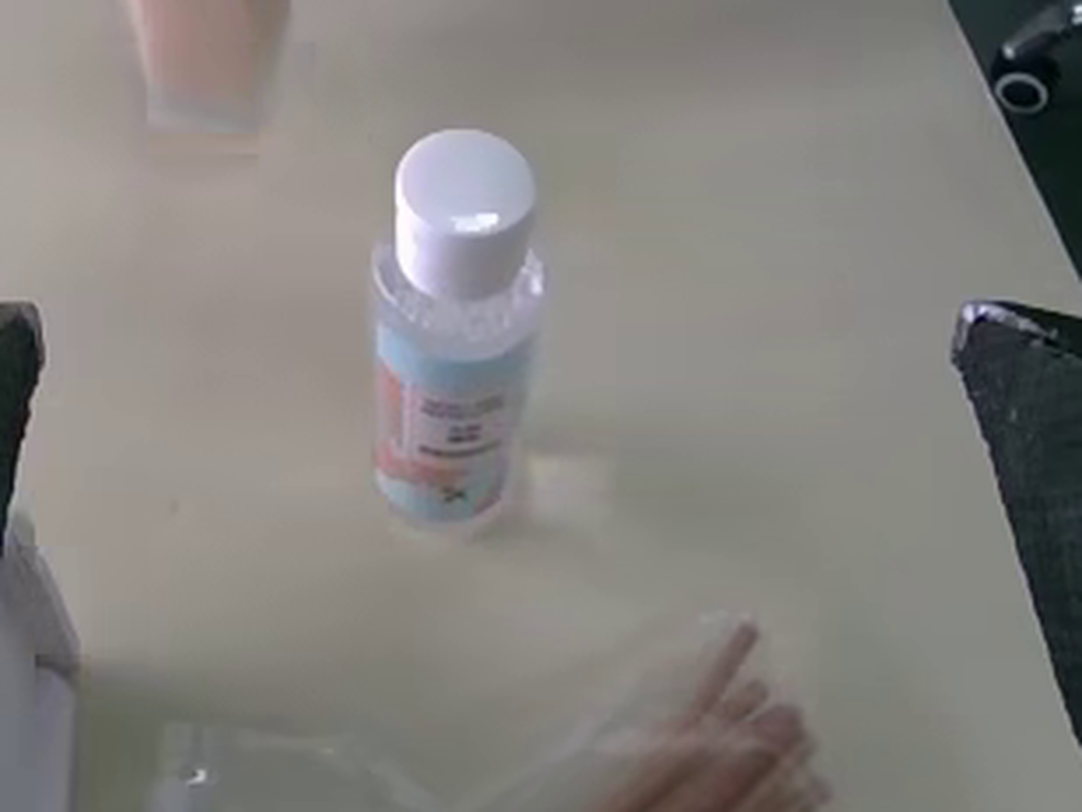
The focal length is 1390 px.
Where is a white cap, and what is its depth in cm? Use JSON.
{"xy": [467, 211], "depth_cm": 22.0}
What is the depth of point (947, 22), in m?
0.378
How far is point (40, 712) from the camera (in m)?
0.239
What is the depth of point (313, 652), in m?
0.274
